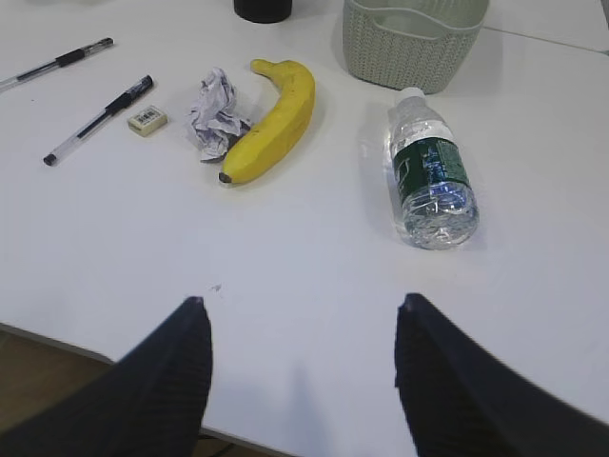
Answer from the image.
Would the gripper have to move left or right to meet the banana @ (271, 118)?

left

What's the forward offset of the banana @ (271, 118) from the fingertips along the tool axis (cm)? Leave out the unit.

34.2

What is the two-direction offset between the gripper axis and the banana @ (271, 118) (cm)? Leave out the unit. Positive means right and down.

[-2.3, 3.1]

